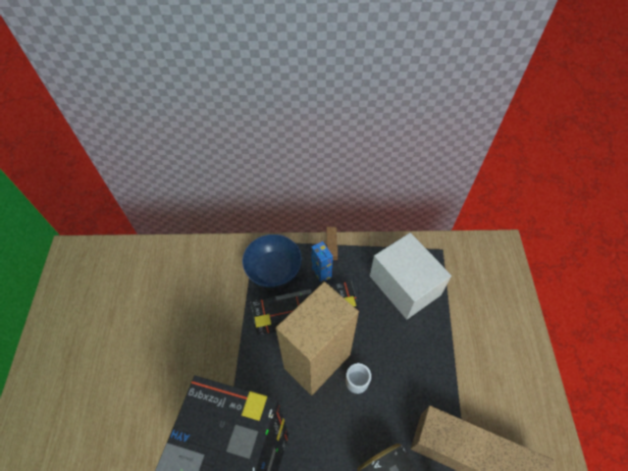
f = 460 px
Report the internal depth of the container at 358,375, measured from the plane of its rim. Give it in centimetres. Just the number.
3.2
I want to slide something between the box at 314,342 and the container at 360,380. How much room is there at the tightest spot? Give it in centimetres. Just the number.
1.9
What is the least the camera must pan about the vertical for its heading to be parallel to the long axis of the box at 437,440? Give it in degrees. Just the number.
66
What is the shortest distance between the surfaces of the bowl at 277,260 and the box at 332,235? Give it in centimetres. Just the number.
4.9
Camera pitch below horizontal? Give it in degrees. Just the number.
58
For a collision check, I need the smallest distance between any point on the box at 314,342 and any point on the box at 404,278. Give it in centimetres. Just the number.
11.9
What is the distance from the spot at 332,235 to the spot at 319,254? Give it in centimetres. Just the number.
10.4
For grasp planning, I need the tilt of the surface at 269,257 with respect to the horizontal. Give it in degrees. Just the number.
1
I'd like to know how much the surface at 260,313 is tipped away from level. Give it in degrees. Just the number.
0
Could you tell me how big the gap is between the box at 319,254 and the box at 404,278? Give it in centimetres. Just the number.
7.1
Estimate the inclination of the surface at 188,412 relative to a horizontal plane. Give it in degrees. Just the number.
0
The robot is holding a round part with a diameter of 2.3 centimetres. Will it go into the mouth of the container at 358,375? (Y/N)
Y
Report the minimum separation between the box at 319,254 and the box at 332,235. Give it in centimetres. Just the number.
1.2
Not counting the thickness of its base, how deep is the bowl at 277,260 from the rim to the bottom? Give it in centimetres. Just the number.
2.9
